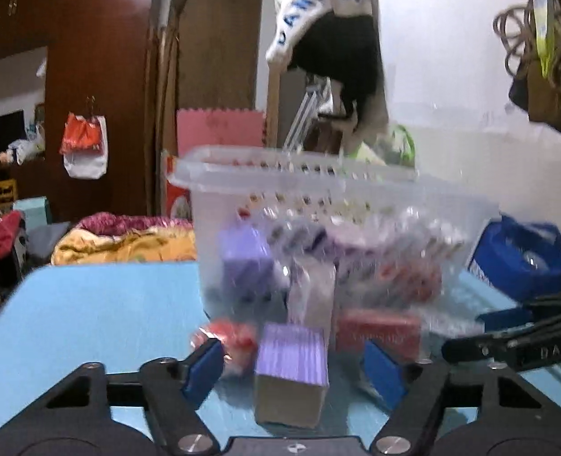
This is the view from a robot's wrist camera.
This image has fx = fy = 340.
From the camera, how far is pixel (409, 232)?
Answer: around 0.25 m
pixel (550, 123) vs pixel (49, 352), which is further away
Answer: pixel (550, 123)
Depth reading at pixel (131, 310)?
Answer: around 0.27 m
